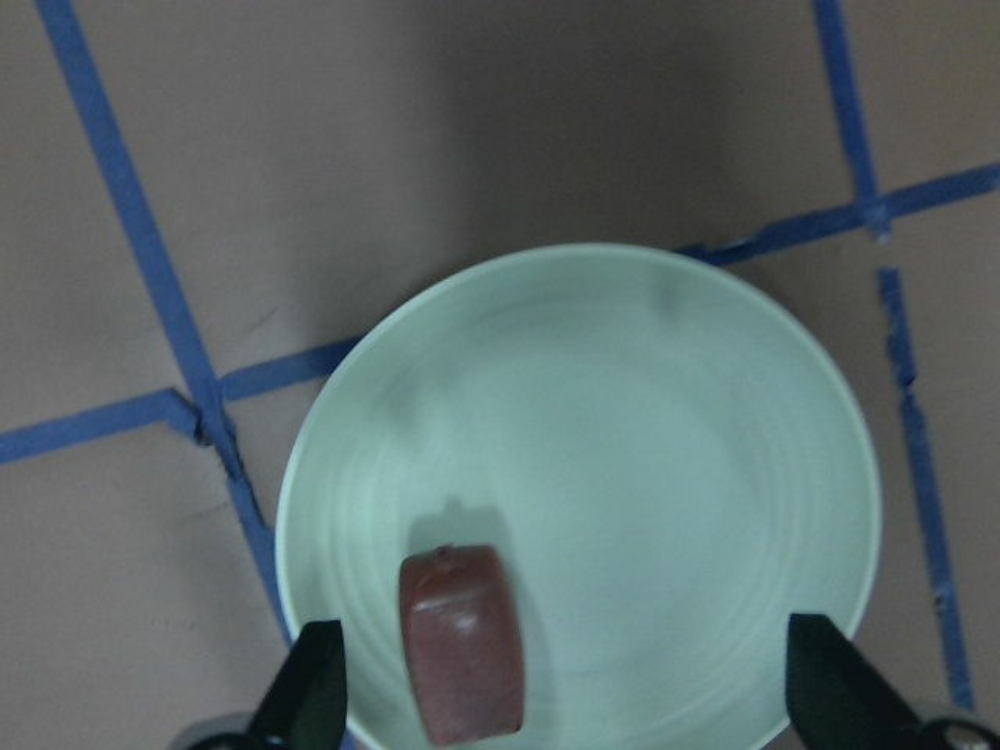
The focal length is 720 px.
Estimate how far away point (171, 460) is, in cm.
23.9
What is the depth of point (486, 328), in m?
0.235
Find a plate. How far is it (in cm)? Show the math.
Location: (605, 413)
Endpoints: (282, 496), (878, 496)
Span in the image = 878 − 282 = 596 px
Actual span ≈ 19.3 cm
Distance = focal length × actual span ÷ span in the image = 720 × 19.3 ÷ 596 = 23.3 cm
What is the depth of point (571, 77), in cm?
23.5
